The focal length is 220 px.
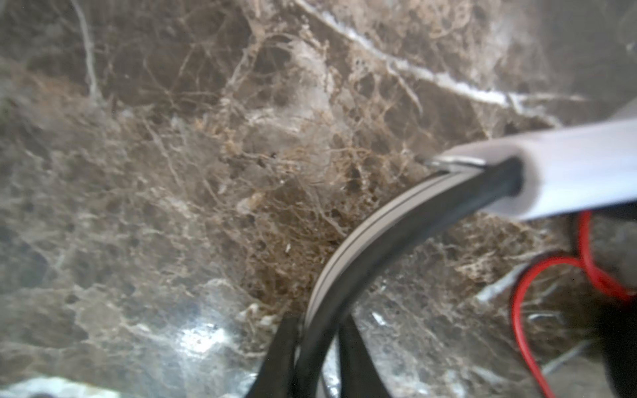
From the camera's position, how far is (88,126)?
8.8 cm

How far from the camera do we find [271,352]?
7.1 cm

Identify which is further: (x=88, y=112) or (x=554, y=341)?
(x=554, y=341)

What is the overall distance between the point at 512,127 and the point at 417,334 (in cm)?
10.3

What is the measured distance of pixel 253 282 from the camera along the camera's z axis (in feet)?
0.316

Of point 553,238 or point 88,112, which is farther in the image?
point 553,238

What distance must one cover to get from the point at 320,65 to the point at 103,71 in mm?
86

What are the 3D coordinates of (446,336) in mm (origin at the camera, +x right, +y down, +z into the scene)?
(63, 62, 107)

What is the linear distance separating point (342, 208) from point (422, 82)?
0.213ft

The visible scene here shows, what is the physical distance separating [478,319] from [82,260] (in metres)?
0.176

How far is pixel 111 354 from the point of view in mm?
91

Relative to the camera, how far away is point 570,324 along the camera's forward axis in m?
0.114

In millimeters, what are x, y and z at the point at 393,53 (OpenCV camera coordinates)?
(35, -61, 100)

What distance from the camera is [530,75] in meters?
0.108

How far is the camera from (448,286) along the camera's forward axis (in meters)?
0.106

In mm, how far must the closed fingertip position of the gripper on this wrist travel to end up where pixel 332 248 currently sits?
32

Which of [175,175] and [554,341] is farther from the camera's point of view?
[554,341]

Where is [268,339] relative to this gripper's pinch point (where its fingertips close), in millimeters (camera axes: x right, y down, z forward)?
(-20, 6, 4)

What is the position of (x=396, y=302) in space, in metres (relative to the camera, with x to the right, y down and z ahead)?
(0.038, 0.045, 0.104)

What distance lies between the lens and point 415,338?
10.5 cm

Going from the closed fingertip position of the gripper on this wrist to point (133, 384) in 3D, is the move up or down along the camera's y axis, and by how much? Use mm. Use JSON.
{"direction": "down", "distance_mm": 21}

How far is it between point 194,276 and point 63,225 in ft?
0.173

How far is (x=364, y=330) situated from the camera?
102mm

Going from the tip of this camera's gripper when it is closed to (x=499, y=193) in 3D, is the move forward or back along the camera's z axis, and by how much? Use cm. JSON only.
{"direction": "back", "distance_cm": 4.4}

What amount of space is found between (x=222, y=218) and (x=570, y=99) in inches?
6.88
